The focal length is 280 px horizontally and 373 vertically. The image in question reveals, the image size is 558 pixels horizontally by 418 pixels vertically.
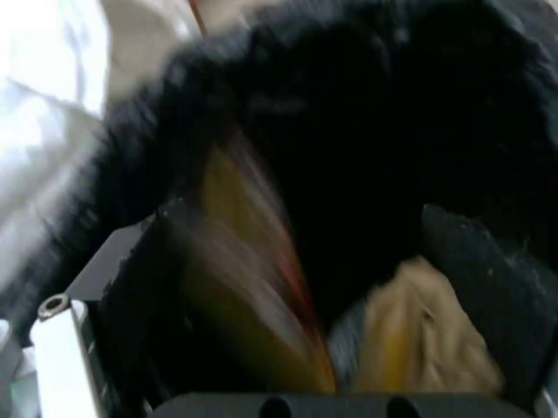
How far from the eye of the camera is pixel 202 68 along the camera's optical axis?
0.556 feet

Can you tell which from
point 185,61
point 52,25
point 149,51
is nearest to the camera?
point 185,61

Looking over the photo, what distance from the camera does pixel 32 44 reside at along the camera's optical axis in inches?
13.42

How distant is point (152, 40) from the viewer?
16.20 inches

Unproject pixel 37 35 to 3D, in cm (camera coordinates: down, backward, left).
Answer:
(-15.8, -33.9, 29.5)

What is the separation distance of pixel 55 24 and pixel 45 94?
2.69 inches

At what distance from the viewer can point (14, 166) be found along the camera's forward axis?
344 mm

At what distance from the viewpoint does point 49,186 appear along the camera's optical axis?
370 mm

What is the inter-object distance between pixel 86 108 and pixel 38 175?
0.290ft

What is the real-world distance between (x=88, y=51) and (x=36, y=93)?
0.264ft

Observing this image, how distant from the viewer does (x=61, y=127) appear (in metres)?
0.38

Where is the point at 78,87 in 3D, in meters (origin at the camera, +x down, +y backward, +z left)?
(-0.119, -0.362, 0.263)

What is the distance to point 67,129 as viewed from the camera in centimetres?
38.0

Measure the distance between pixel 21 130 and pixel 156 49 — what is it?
0.614 ft

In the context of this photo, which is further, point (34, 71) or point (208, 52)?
point (34, 71)

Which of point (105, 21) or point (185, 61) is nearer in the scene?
point (185, 61)

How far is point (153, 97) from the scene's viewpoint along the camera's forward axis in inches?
6.69

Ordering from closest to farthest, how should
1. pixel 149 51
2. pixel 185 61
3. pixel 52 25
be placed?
1. pixel 185 61
2. pixel 52 25
3. pixel 149 51

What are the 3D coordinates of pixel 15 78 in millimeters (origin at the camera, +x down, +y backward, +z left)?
(-122, -348, 329)

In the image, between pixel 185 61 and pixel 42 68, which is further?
pixel 42 68

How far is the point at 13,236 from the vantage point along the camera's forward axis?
349 millimetres

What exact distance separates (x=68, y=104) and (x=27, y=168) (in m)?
0.08
